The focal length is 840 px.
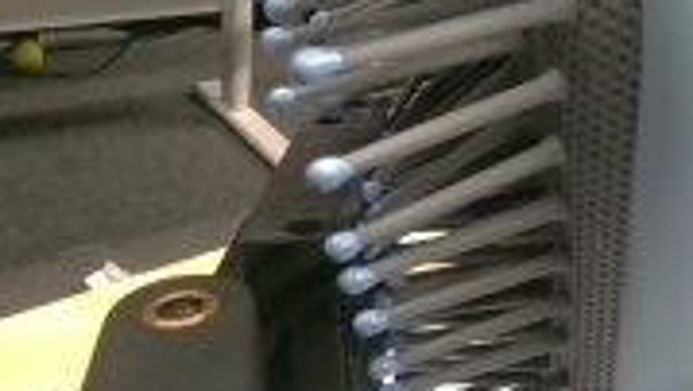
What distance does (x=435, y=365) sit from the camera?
3.50 inches

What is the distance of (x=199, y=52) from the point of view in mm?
2169

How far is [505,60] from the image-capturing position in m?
0.08

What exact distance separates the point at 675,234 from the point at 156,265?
1.46 metres

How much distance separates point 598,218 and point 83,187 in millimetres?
1656

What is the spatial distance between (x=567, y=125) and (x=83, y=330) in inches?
16.03

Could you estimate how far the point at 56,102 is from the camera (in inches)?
74.49

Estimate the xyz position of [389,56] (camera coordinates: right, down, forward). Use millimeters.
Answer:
(4, -12, 76)

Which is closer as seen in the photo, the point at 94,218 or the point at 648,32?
the point at 648,32

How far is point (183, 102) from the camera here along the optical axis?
195.8 cm

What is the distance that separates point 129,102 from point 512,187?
1.92m

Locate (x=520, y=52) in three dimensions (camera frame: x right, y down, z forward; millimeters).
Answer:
(16, -13, 77)

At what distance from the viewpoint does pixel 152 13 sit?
5.693ft

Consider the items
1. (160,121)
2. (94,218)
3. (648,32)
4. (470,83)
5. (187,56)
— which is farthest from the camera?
(187,56)

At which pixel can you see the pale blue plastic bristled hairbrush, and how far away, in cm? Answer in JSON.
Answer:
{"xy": [656, 152], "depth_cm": 6.5}

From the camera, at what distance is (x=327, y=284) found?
0.09 m

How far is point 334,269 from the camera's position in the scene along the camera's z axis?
0.275 feet

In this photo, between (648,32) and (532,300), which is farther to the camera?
(532,300)
